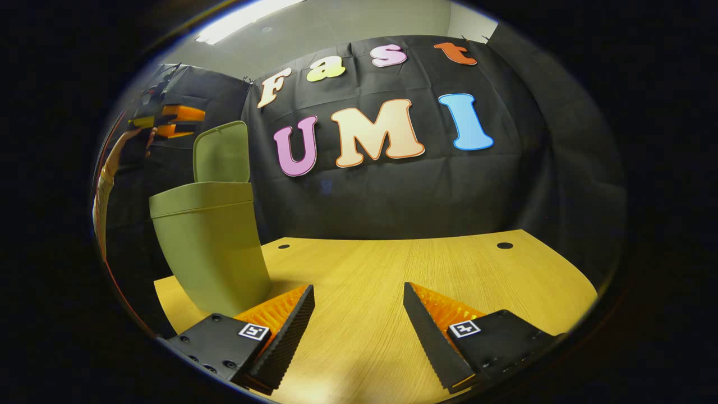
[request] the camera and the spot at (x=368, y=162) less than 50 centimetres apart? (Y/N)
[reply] N
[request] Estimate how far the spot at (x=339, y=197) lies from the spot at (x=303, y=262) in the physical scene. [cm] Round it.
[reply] About 36 centimetres
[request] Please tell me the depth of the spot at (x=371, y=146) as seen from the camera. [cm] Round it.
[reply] About 70 centimetres
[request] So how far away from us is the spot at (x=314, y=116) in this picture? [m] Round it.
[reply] About 0.77 metres
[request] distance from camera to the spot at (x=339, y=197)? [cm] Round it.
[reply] About 79 centimetres
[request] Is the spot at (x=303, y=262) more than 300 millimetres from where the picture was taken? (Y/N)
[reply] Y
